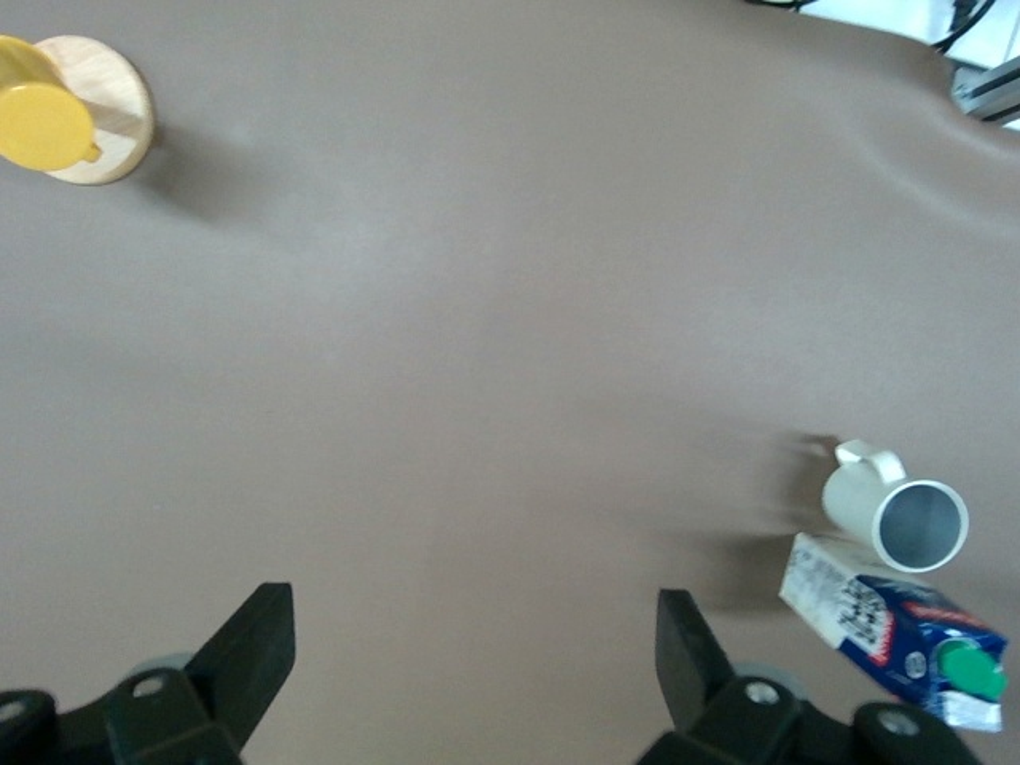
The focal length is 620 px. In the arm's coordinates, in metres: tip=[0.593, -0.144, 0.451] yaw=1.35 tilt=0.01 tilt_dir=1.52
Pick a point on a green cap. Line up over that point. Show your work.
Green cap: pixel (968, 668)
Going straight down, the gripper lands at: (499, 412)
Gap right in the picture ≈ 0.324 m
Gap up in the picture ≈ -0.158 m
Picture right, in the arm's axes = (cos(yaw), sin(yaw)) = (cos(1.35), sin(1.35)) = (0.219, 0.976)
Picture up, in the arm's axes = (-sin(yaw), cos(yaw)) = (-0.976, 0.219)
Move = gap right × picture right + gap up × picture up = 0.324 × (0.219, 0.976) + (-0.158) × (-0.976, 0.219) = (0.225, 0.282) m
Goal = tip + move = (0.593, -0.144) + (0.225, 0.282) = (0.818, 0.138) m
Length of the move = √(0.225² + 0.282²) = 0.361 m
Already lined up (within 0.02 m)? 0.361 ≥ 0.02, so no
